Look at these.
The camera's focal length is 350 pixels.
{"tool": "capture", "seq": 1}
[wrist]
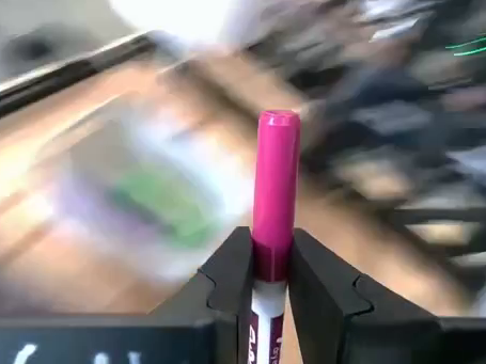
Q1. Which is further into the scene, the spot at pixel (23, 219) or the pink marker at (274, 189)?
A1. spot at pixel (23, 219)

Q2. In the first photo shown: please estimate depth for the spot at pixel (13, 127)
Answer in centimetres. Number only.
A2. 40.7

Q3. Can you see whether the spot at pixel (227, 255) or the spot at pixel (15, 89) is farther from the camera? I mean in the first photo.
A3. spot at pixel (15, 89)

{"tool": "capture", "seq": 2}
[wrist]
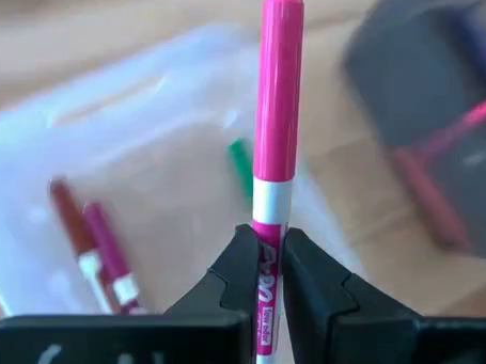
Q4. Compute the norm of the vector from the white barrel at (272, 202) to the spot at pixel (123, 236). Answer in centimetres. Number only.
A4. 14.2

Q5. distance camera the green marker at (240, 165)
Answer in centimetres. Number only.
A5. 22.5

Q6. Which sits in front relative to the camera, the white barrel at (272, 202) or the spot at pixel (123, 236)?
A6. white barrel at (272, 202)

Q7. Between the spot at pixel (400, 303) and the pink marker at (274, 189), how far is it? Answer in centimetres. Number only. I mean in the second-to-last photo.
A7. 4.0

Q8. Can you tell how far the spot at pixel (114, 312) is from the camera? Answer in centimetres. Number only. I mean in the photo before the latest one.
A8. 33.7

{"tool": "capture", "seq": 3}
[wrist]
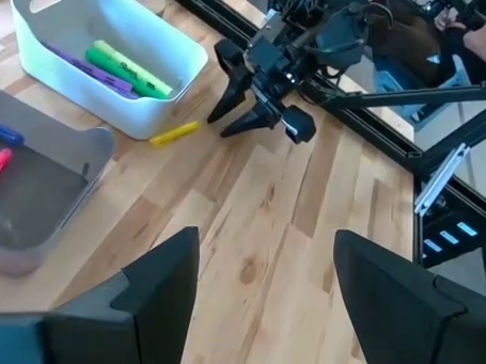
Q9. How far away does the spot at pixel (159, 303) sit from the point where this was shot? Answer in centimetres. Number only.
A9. 6.6

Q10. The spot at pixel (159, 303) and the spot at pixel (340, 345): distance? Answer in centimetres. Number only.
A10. 40.7

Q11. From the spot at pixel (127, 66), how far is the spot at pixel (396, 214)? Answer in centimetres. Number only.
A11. 49.8

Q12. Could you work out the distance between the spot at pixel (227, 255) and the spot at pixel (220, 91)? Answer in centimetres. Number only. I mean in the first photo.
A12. 60.7

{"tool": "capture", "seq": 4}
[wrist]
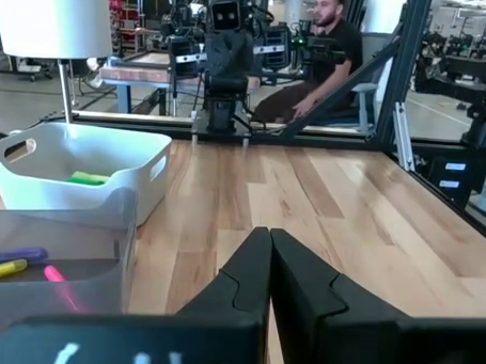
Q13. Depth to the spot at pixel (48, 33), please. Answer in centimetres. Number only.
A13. 48.0

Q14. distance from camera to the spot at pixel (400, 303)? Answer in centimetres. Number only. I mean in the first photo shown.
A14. 6.3

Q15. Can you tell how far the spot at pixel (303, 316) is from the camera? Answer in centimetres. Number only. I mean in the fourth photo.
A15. 7.0

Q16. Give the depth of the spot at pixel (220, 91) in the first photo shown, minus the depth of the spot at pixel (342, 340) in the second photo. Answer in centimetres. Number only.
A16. 60.3

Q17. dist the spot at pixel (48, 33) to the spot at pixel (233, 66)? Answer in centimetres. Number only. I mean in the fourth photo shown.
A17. 26.5

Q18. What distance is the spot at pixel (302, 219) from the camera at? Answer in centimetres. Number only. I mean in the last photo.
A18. 46.9

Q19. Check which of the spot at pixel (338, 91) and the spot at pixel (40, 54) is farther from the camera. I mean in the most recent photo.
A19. spot at pixel (338, 91)

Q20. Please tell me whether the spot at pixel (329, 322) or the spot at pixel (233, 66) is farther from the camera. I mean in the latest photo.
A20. spot at pixel (233, 66)

